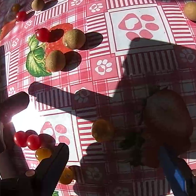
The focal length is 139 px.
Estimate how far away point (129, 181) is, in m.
0.14
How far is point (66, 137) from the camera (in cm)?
15.8
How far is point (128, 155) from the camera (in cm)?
14.5
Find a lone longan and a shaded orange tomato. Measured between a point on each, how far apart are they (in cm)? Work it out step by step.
Lone longan: pixel (193, 11), depth ≈ 11.1 cm
Shaded orange tomato: pixel (102, 130), depth ≈ 13.3 cm
Gap in the image plane ≈ 17.1 cm
Depth gap = 13.3 − 11.1 = 2.2 cm
Total distance = √(gap in the image plane² + depth gap²) = √(17.1² + 2.2²) = 17.2 cm
